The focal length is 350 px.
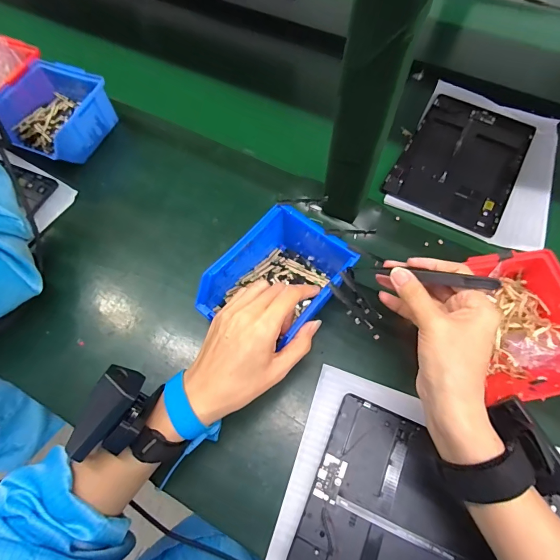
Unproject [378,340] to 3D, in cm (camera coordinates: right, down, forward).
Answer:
(10.8, 6.6, 38.2)

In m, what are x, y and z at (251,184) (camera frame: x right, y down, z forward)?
(-0.039, -0.132, 0.483)

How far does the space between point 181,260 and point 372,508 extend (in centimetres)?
32.7

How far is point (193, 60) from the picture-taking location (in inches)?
35.39

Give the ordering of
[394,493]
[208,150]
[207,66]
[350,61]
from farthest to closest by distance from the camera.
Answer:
[207,66]
[208,150]
[394,493]
[350,61]

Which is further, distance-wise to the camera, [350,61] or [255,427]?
[255,427]

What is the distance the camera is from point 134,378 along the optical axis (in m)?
0.275

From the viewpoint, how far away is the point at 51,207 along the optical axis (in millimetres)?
457

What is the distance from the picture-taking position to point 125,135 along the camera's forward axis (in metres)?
0.531

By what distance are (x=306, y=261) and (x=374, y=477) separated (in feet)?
0.757

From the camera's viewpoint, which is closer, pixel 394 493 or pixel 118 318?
pixel 394 493

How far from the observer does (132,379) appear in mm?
273

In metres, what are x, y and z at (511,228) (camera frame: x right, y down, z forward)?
(0.294, -0.066, 0.444)

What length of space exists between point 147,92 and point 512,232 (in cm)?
107.7

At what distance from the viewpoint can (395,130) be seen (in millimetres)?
532

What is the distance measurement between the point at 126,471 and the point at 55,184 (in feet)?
1.260

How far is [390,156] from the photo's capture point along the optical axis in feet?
1.646

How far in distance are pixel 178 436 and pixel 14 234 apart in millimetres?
278

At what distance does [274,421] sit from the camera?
34.6 centimetres

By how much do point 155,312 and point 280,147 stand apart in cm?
79.3

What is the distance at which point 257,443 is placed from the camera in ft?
1.106

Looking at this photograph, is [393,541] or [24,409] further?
[24,409]

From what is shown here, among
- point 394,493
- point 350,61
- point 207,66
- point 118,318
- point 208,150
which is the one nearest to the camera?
point 350,61
